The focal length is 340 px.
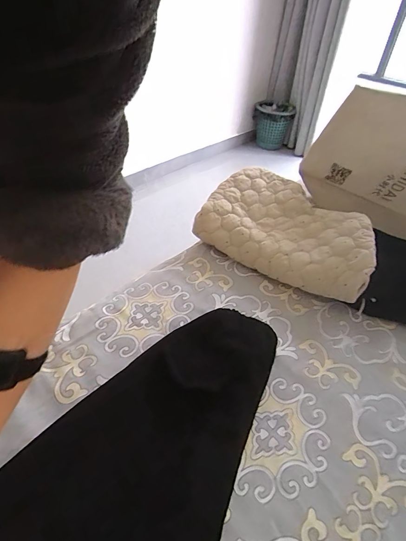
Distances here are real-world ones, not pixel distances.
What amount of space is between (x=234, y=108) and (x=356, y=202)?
1.664 meters

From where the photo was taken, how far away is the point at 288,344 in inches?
23.04

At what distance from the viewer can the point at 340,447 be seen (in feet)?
1.543

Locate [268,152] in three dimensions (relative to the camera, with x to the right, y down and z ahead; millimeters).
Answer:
(459, -828, 2382)

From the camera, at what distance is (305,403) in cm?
51.2

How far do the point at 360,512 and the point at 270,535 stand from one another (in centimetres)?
11.7

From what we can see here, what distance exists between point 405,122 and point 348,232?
0.364 metres

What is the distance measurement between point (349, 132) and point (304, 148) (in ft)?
4.705

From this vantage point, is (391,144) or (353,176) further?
(353,176)

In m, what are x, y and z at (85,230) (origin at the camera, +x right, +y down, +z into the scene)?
(-0.082, -0.028, 0.236)

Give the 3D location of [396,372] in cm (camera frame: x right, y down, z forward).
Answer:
(33.0, 17.4, 57.6)

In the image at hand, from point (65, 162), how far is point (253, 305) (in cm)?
47.9

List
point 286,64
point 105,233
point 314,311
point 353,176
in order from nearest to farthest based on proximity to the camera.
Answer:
point 105,233, point 314,311, point 353,176, point 286,64

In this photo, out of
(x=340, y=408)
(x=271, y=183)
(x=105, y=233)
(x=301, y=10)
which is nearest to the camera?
(x=105, y=233)

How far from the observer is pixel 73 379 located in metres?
0.507

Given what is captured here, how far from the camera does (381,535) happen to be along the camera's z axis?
399 mm

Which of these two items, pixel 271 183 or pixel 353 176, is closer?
pixel 271 183

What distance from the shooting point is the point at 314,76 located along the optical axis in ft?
6.807

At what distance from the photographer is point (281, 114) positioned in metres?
2.108

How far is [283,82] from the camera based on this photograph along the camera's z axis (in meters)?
2.218

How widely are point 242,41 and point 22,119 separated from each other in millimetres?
2350

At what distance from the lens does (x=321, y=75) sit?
81.29 inches

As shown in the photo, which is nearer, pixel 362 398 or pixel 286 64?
pixel 362 398
